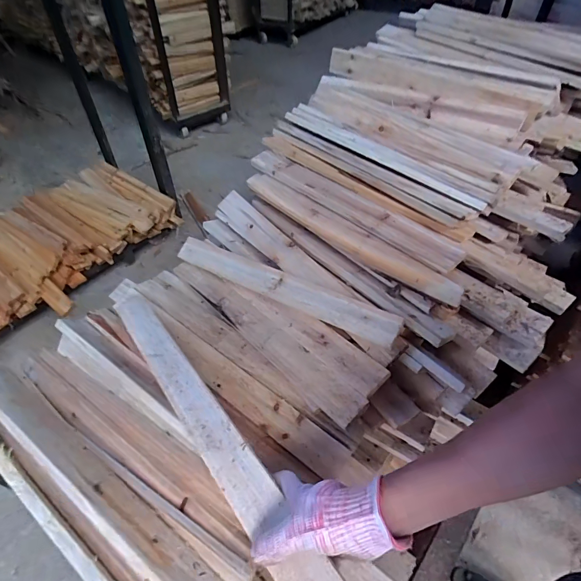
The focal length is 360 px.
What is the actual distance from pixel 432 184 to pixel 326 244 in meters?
0.214

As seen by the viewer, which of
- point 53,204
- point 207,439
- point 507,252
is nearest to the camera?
point 207,439

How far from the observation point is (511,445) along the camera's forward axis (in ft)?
1.027

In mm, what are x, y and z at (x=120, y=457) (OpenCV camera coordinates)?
(-236, 232, 505)

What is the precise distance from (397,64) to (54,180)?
2.053 metres

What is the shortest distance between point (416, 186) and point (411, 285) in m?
0.202

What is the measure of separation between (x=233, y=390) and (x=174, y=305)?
209 millimetres

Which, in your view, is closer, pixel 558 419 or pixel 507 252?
pixel 558 419

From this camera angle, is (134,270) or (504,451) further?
(134,270)

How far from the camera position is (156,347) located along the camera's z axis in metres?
0.582

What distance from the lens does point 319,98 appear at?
88.4 cm

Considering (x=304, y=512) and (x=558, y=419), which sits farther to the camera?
(x=304, y=512)

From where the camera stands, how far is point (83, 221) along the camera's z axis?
146.3 cm

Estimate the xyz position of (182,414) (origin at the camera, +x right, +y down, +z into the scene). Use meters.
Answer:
(-0.147, 0.168, 0.492)

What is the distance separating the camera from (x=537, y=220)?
0.589 meters

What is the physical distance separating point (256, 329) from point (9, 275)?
3.755 feet

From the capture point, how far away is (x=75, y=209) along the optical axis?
1497mm

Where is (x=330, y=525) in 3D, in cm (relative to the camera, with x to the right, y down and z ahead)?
(3.6, 21.1, 32.6)

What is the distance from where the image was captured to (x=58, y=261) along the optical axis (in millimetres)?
1304

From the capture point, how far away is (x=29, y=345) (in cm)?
135.7

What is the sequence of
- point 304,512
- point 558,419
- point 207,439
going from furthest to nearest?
point 207,439, point 304,512, point 558,419

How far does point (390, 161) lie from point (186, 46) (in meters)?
2.021

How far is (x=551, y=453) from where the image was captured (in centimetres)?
30.5
